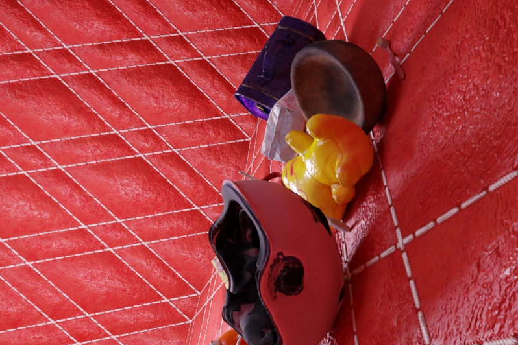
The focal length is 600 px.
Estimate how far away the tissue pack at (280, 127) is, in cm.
115.7
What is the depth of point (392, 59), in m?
0.92
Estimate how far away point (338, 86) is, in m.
0.87
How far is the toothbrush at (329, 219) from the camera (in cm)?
86.4
